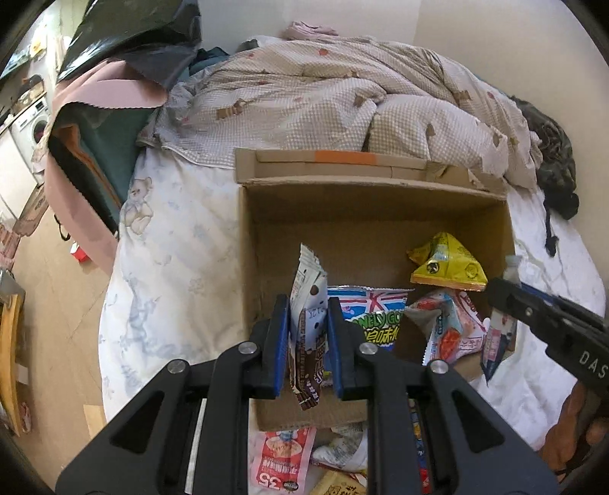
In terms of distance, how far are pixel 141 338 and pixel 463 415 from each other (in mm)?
317

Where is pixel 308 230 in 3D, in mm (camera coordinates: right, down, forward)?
(3, -15, 259)

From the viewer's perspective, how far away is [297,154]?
1.062ft

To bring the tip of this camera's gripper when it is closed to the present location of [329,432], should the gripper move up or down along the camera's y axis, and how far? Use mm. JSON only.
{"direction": "down", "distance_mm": 160}

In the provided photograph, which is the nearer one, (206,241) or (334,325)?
(334,325)

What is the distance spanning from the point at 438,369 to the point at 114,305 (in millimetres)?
374

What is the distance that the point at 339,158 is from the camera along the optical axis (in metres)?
0.333

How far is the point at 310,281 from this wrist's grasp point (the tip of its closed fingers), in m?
0.032

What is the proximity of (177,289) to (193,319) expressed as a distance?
0.157 ft

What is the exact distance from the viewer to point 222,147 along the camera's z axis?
432mm

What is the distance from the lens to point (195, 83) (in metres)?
0.511

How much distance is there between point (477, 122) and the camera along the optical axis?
1.115 feet

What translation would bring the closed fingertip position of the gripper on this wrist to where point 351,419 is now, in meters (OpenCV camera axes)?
(0.035, 0.099, 0.009)

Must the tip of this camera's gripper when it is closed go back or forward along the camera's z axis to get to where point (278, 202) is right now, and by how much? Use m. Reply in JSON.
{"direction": "forward", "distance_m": 0.061}

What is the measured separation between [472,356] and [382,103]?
1.554 ft

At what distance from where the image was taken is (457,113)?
350 millimetres

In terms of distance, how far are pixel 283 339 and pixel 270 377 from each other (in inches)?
0.82

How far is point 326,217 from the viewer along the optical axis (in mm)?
247

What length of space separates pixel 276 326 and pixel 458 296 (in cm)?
22.3

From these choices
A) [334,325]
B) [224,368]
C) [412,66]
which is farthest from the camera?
[412,66]

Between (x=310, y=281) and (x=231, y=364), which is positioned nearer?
(x=231, y=364)

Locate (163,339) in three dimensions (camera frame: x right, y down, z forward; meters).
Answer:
(-0.172, 0.115, 0.228)

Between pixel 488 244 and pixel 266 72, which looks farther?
pixel 266 72

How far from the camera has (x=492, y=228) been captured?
0.219m

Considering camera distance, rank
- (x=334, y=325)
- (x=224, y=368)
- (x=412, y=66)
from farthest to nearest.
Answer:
(x=412, y=66) > (x=334, y=325) > (x=224, y=368)

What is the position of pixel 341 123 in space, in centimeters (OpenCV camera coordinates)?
(6.8, -23.1, 40.6)

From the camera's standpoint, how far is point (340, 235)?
0.861 ft
